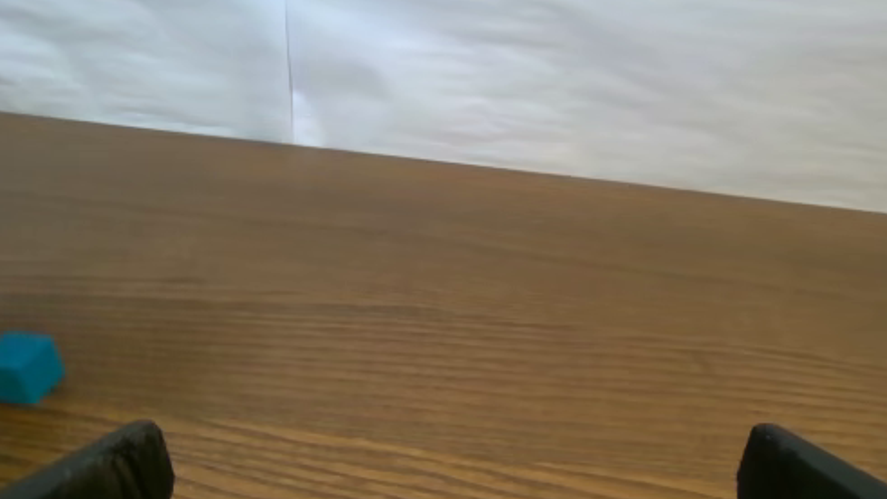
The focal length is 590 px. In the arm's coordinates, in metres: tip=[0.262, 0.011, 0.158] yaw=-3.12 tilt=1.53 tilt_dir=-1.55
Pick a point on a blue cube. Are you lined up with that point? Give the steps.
Blue cube: at (17, 367)
Where the gripper would land, going straight down: below the image
Gap right in the image ≈ -0.220 m
Gap up in the image ≈ 0.164 m
Image right, in the arm's axes = (cos(yaw), sin(yaw)) = (cos(-3.12), sin(-3.12)) = (-1.000, -0.022)
Image up, in the arm's axes = (-sin(yaw), cos(yaw)) = (0.022, -1.000)
Move = gap right × image right + gap up × image up = -0.220 × (-1.000, -0.022) + 0.164 × (0.022, -1.000) = (0.224, -0.159) m
New position = tip + move = (0.262, 0.011) + (0.224, -0.159) = (0.486, -0.148) m
Length of the move = √(0.224² + (-0.159)²) = 0.275 m
Lined up (within 0.02 m)? 0.275 ≥ 0.02, so no
